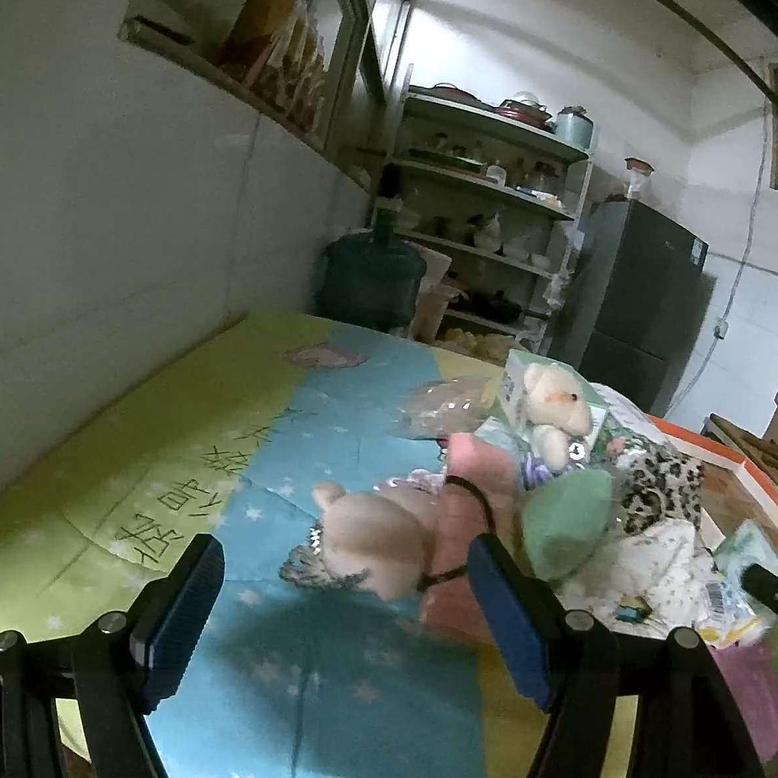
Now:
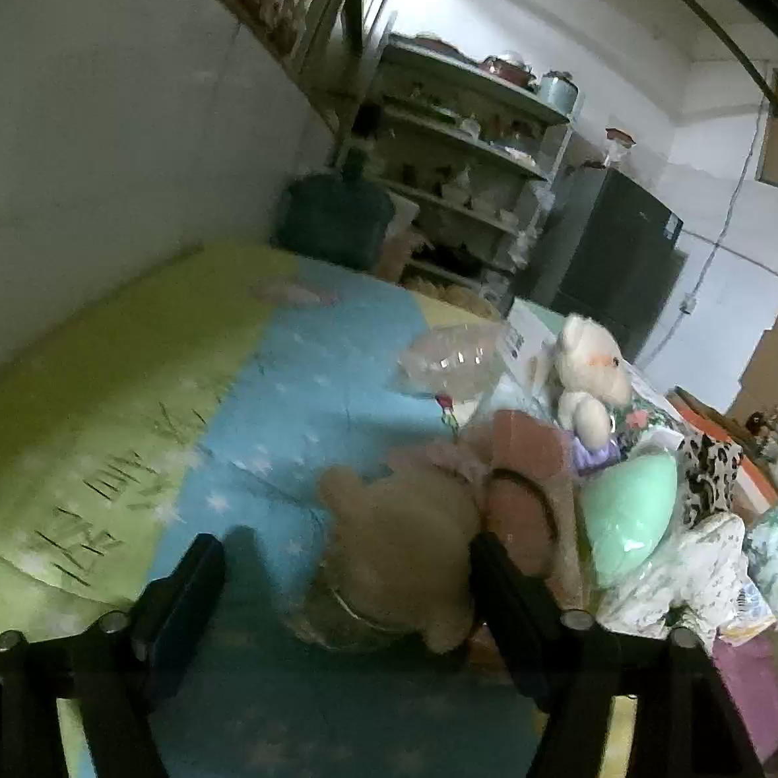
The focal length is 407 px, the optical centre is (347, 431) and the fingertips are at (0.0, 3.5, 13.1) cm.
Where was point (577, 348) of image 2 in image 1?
[535, 388]
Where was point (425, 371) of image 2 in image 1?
[424, 418]
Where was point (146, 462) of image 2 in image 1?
[203, 487]
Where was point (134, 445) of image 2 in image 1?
[194, 475]
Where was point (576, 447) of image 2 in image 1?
[537, 470]
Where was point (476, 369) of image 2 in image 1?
[464, 414]
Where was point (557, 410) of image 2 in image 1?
[532, 443]
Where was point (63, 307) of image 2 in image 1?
[131, 373]
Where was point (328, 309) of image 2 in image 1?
[352, 370]
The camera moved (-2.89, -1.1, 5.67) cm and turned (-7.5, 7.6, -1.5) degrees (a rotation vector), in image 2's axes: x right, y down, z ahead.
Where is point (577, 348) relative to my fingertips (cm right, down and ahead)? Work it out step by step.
In image 1: (535, 388)
Lens distortion: too large to triangulate
Estimated depth ≈ 16.8 cm
Right of the camera ≈ 10.9 cm
Down from the camera ≈ -4.0 cm
Offset = (right, down, depth) - fingertips = (10.9, -4.0, 16.8) - (0.0, 3.5, 13.1) = (10.9, -7.5, 3.7) cm
Between the fingers? no
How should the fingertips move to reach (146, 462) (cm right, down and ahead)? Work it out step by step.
In image 1: (203, 487)
Lens distortion: large, but it mostly cancels out here
Without the rotation = (203, 487) rotated by (7.5, -7.6, 1.5) degrees = (140, 430)
Shift in y = 430 - 462 = -32 px
Pixels from centre = 430 - 431 = -1 px
Depth = (focal length × move down - pixels from centre × move ahead) / shift = (407 × (-1.1) - (-1) × 5.67) / (-32) = (-447.7 - (-5.67)) / (-32) = -442.03 / (-32) = 13.8 cm
Right of the camera ≈ -7.5 cm
Down from the camera ≈ 1.2 cm
Offset = (right, down, depth) - fingertips = (-7.5, 1.2, 13.8) - (0.0, 3.5, 13.1) = (-7.5, -2.3, 0.7) cm
Between the fingers? no
